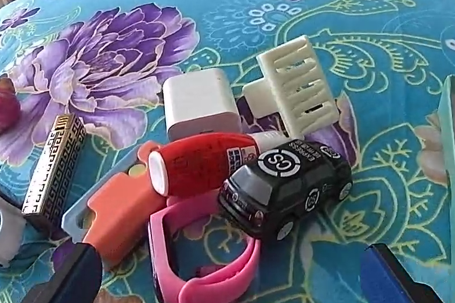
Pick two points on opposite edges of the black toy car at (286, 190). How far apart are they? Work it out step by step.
Real size ≈ 3.4 cm
Opposite edges: (262, 153), (303, 216)
Size in pixels = √((303 - 262)² + (216 - 153)²) = 75 px
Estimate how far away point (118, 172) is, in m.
0.184
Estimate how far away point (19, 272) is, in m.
0.166
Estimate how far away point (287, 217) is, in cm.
14.8
